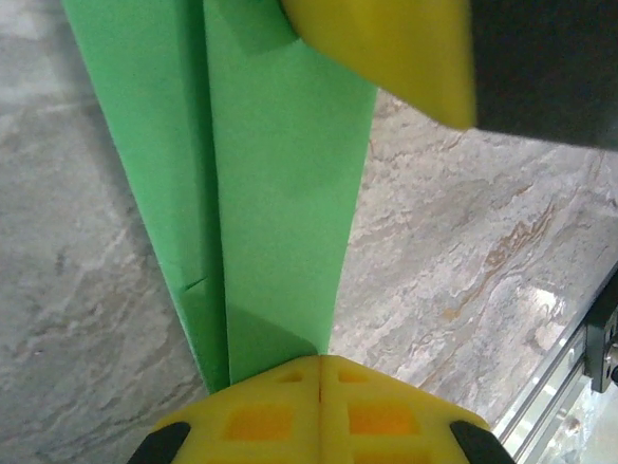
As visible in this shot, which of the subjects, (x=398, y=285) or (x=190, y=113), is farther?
(x=398, y=285)

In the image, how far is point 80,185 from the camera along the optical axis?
0.199 feet

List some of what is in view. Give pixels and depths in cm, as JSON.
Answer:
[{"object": "green paper", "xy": [276, 182], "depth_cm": 7.6}]

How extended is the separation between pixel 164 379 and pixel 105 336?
15 mm

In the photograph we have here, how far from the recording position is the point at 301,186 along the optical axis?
0.261 feet

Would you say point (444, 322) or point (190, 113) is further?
point (444, 322)

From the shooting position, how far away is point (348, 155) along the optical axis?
85mm

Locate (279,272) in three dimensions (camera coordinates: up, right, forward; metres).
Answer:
(-0.008, -0.006, 0.081)

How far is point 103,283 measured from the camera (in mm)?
66

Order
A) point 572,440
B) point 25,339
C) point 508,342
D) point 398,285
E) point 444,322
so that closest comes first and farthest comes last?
point 25,339
point 398,285
point 444,322
point 508,342
point 572,440

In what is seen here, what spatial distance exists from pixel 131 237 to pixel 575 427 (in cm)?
30.5

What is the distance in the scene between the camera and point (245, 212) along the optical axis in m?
0.073

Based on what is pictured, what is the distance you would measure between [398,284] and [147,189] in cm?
7.4

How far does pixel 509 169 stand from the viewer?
13.9 cm

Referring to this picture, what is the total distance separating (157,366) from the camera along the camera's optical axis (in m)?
0.075

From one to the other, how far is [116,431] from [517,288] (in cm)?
14.9

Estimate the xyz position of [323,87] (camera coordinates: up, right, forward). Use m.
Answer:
(0.027, 0.003, 0.077)

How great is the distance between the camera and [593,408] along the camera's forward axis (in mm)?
283
